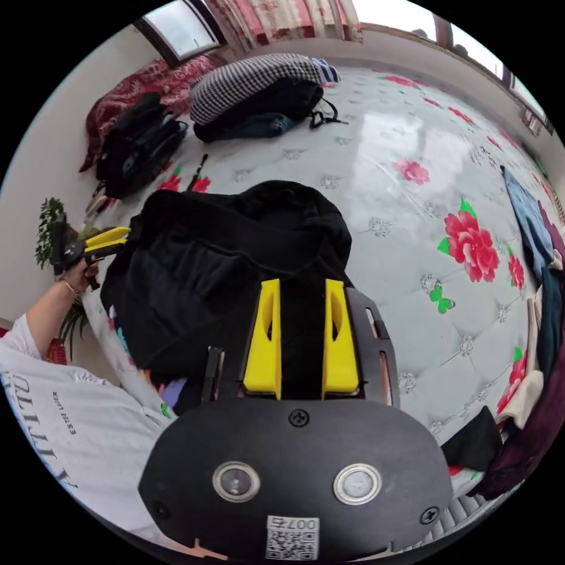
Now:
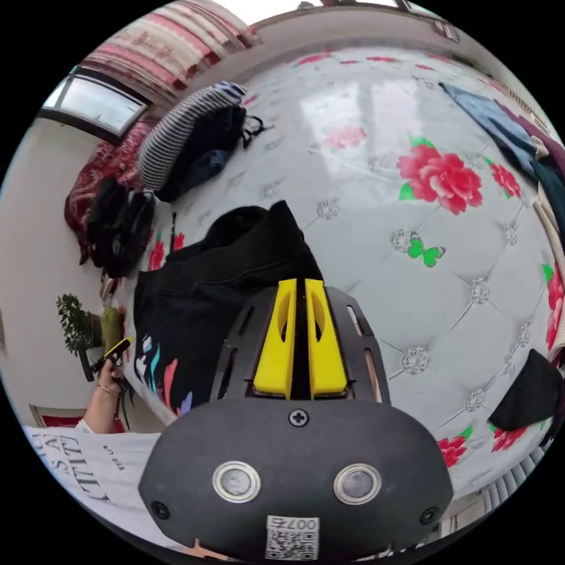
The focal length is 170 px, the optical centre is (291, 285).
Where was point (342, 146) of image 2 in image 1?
[407, 178]
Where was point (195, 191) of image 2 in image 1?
[240, 143]
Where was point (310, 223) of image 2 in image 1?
[360, 232]
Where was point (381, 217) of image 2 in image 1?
[420, 257]
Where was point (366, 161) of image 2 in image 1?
[422, 203]
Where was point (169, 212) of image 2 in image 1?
[200, 152]
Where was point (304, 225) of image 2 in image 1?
[354, 230]
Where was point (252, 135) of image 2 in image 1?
[324, 120]
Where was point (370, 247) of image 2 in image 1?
[403, 277]
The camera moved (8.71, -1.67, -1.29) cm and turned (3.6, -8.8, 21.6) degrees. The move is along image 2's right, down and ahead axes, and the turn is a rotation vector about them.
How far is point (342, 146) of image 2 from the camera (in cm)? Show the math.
Match in image 1: (407, 178)
Lens distortion: too large to triangulate
Depth by eye ≈ 27.0 cm
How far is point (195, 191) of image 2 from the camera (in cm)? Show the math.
Match in image 1: (240, 143)
Lens distortion: too large to triangulate
Depth by eye ≈ 47.5 cm
